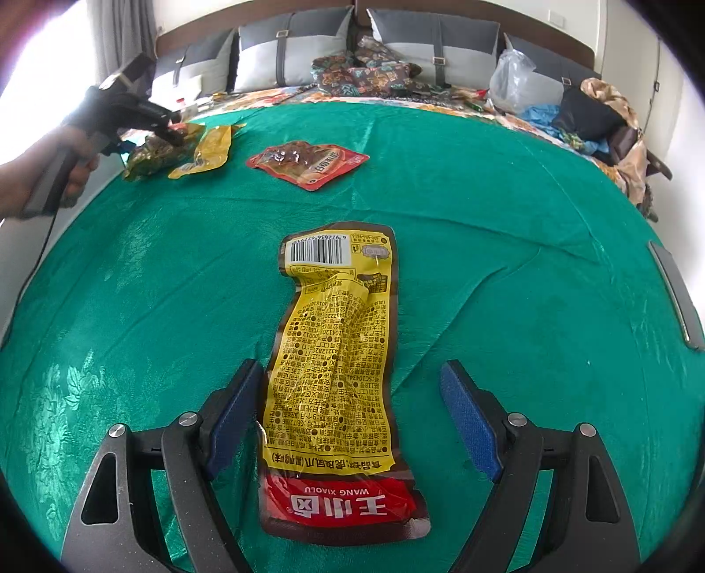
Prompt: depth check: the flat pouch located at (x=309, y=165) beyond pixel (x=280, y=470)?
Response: Yes.

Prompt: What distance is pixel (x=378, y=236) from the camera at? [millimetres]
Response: I'd estimate 157 millimetres.

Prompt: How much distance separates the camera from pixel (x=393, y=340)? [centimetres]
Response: Roughly 12.7 centimetres.

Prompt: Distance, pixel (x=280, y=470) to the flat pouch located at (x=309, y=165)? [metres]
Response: I'd say 0.242 metres.

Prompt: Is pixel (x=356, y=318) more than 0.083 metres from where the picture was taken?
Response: Yes.

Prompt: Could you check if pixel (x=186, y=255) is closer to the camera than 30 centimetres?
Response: Yes.

